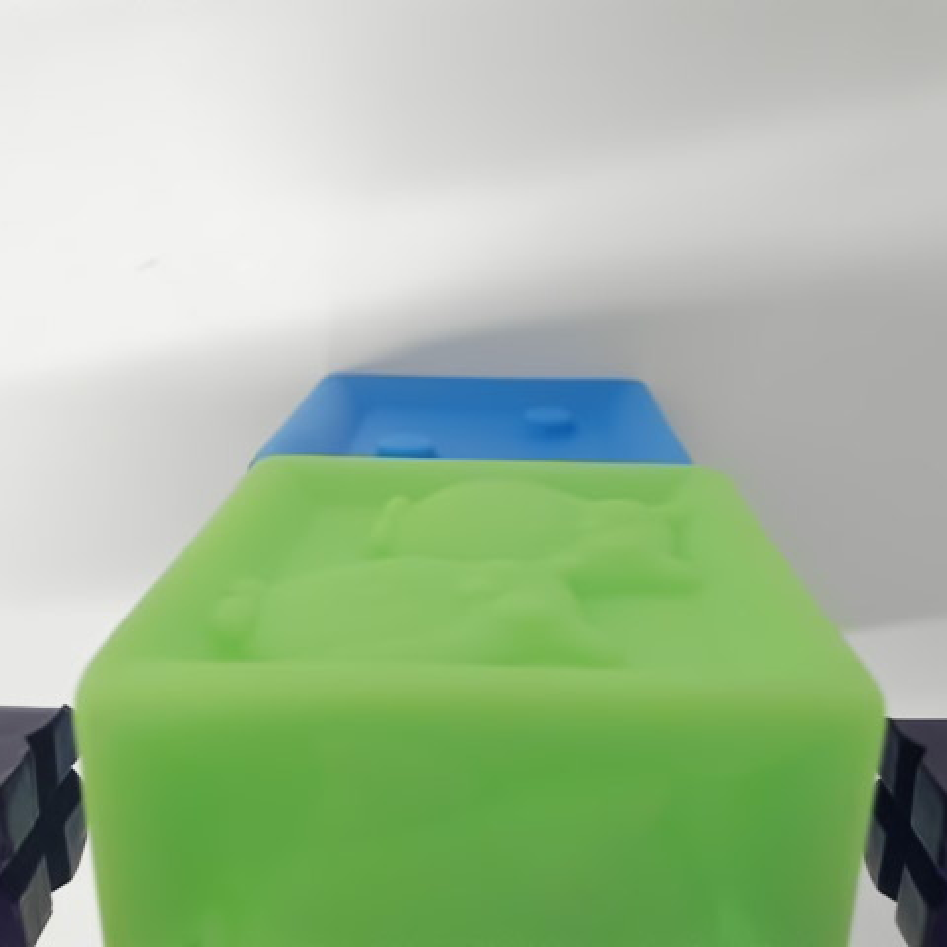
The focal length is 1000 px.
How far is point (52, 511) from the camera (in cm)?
17.2
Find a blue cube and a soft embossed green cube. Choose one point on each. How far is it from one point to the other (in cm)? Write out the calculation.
Blue cube: at (369, 415), depth ~ 14.9 cm
Soft embossed green cube: at (448, 701), depth ~ 7.4 cm
Offset in the image plane ~ 3.0 cm
Depth offset = 14.9 - 7.4 = 7.5 cm
Total distance = sqrt(offset in the image plane**2 + depth offset**2) = sqrt(3.0**2 + 7.5**2) = 8.1 cm
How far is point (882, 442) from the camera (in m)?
0.166
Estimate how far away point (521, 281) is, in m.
0.159
